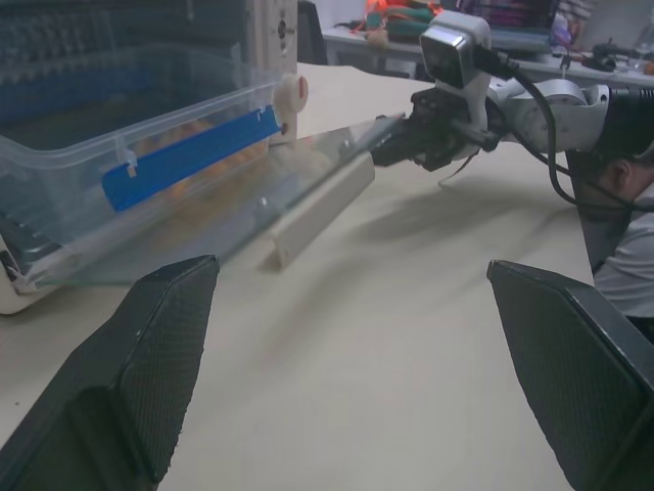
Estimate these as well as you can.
Quick one: depth of the spot at pixel (599,385)?
A) 117 mm
B) 63 mm
B
I'd like the distance from the camera to the spot at pixel (339,339).
A) 244 mm
B) 161 mm
A
Given 40 mm, is the spot at pixel (614,354) nearer the camera than that?
A) Yes
B) No
B
Tell me if the spot at pixel (451,82) is farther away than the spot at pixel (293,341).
A) Yes
B) No
A
Can you measure the spot at pixel (599,385) to the spot at pixel (614,354)?
6 mm
What's the camera depth reading for the spot at pixel (468,251)?
A) 181 mm
B) 101 mm
C) 326 mm
D) 56 mm
C
So how far away from us is the spot at pixel (403,305) in this picture?
A) 381 mm
B) 194 mm
C) 272 mm
C
